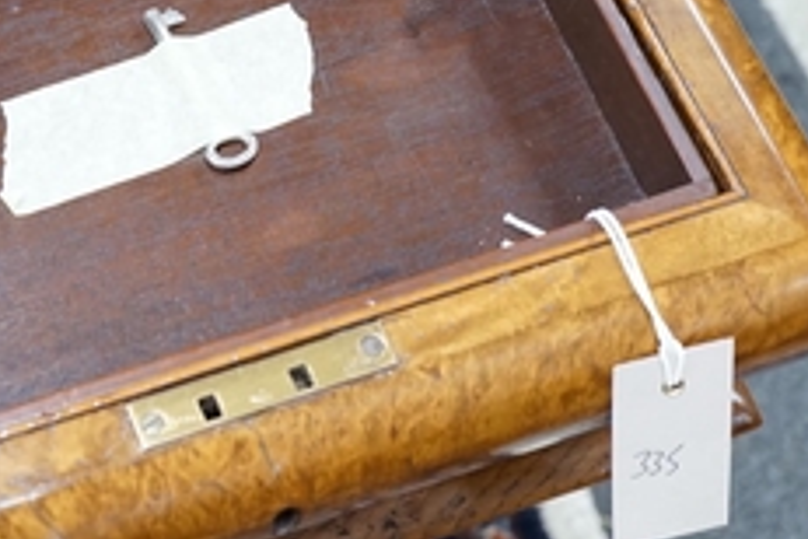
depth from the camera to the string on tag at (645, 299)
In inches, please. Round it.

35 in

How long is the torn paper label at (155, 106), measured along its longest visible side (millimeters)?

100 mm

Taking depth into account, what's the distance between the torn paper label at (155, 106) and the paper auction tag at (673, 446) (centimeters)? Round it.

19 cm

